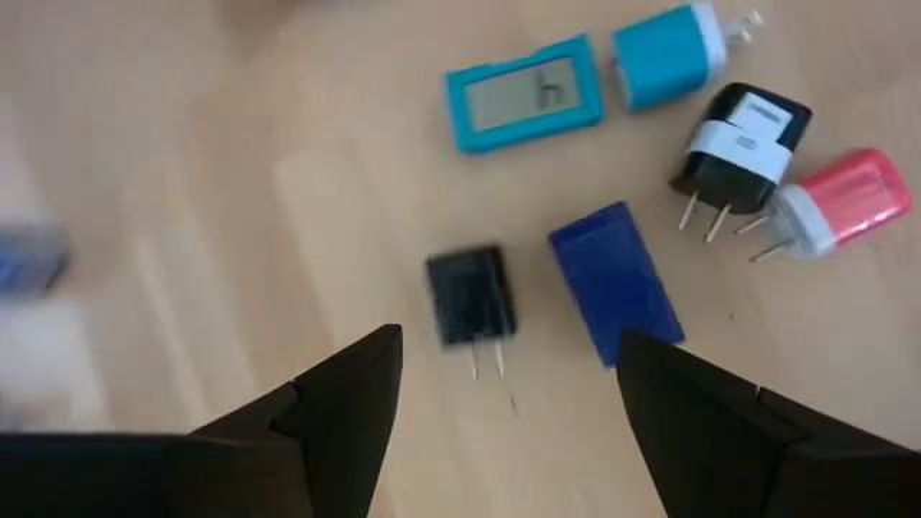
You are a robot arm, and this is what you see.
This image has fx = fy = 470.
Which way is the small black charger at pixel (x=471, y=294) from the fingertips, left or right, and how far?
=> left by 0.3 inches
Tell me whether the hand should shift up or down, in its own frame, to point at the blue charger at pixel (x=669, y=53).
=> up
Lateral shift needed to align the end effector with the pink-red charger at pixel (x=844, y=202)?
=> right by 4.9 inches
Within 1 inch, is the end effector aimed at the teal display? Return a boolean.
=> false
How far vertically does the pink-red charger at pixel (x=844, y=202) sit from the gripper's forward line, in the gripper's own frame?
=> up by 0.8 inches
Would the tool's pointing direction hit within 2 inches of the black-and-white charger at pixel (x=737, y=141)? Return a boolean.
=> false
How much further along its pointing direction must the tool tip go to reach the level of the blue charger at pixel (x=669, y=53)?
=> 3.6 inches
